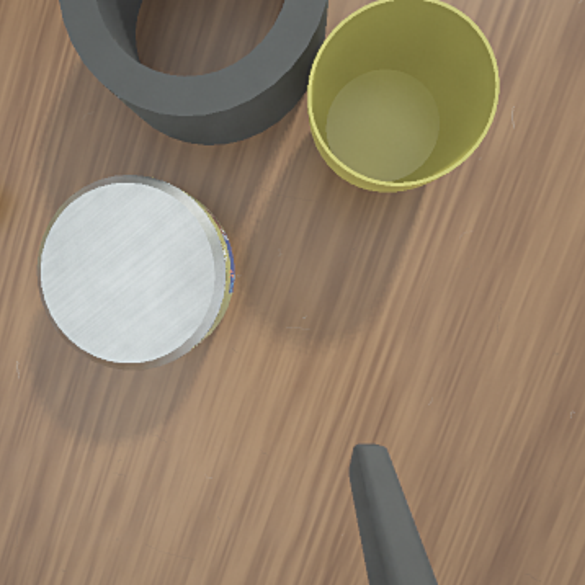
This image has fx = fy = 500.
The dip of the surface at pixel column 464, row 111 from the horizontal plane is 80 degrees.
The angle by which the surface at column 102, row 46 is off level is 0 degrees.
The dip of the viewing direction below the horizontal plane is 86 degrees.
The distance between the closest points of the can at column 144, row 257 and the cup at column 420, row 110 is 5.3 centimetres.
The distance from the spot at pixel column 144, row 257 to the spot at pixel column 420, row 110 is 13.9 centimetres.
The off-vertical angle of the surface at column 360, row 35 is 5 degrees.
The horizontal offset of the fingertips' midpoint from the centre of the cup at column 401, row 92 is 12.3 centimetres.
